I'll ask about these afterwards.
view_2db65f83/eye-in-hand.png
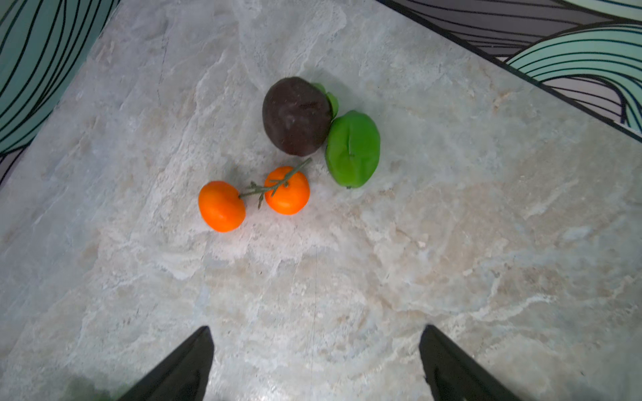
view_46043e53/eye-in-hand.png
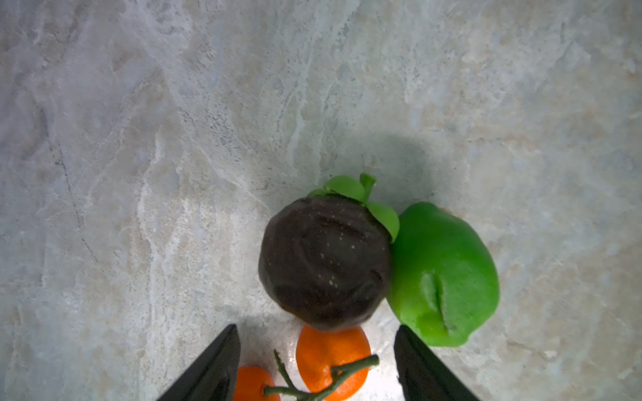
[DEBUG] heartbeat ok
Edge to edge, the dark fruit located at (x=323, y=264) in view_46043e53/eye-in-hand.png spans 6 cm.
